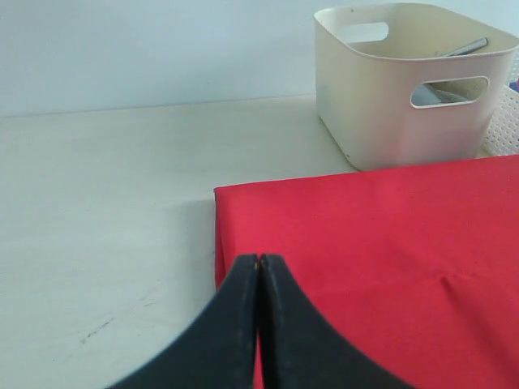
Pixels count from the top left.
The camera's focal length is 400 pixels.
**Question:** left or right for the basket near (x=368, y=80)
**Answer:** right

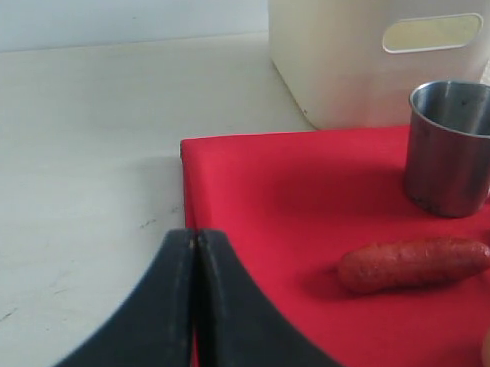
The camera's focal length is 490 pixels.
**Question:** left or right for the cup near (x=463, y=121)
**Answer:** right

